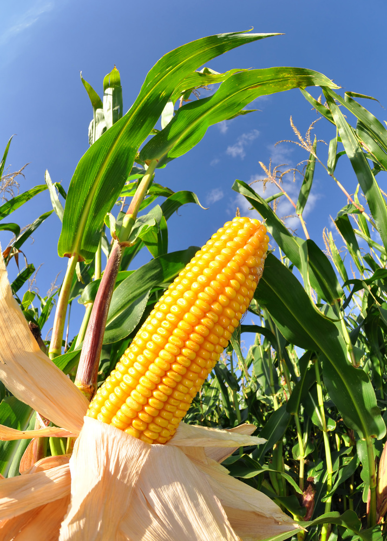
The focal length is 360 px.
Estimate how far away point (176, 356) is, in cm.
32.6
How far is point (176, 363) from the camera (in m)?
0.326
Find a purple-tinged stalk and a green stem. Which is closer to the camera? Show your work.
Purple-tinged stalk: pixel (105, 296), depth: about 39.7 cm
Green stem: pixel (62, 310), depth: about 45.7 cm
Depths: 39.7 < 45.7
Closer: purple-tinged stalk
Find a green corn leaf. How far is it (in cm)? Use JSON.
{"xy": [126, 143], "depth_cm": 47.4}
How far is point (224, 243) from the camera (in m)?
0.364
